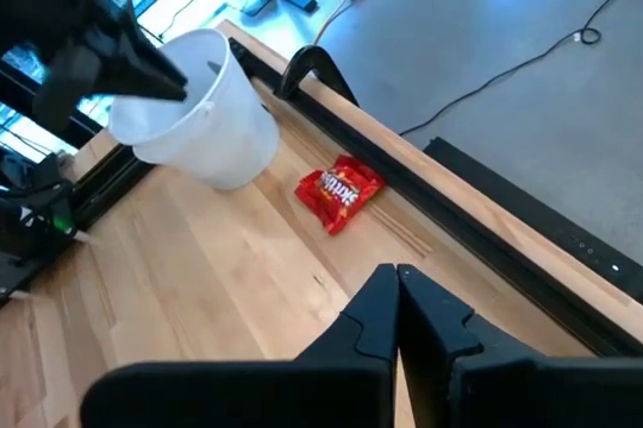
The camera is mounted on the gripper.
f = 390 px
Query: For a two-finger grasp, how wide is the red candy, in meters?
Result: 0.066 m
